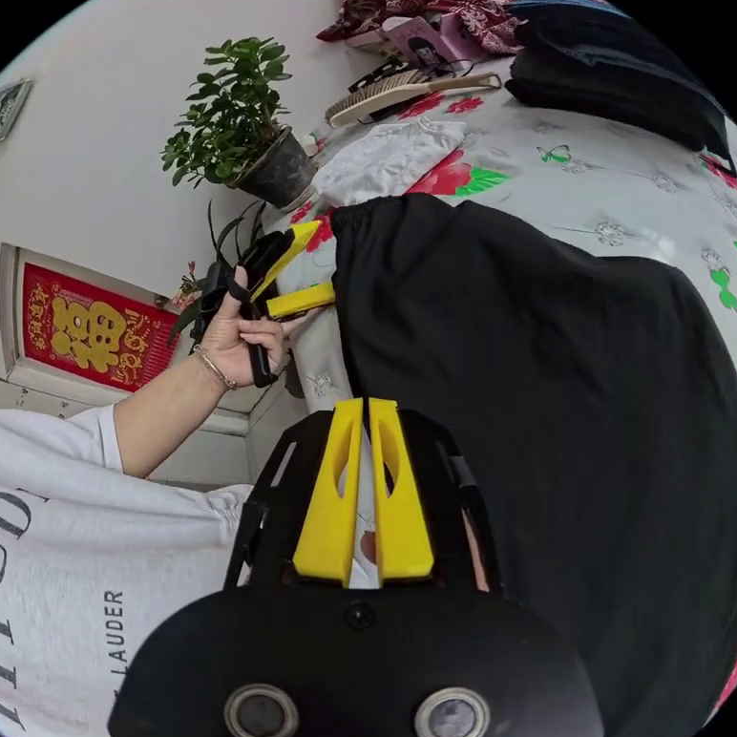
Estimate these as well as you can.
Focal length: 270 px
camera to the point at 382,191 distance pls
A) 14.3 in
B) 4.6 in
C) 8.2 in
A)
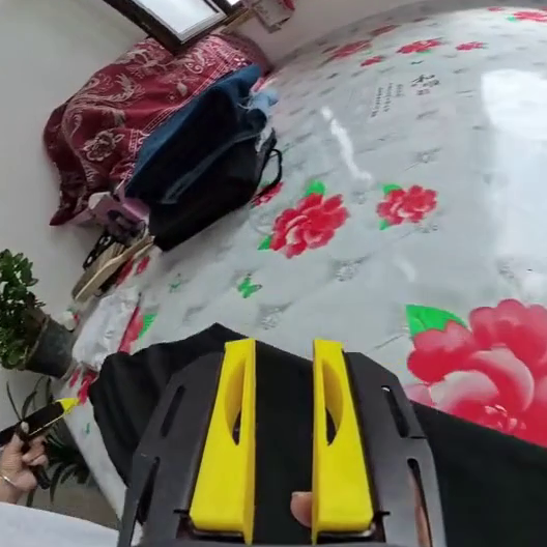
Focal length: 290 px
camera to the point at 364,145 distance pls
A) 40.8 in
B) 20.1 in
B)
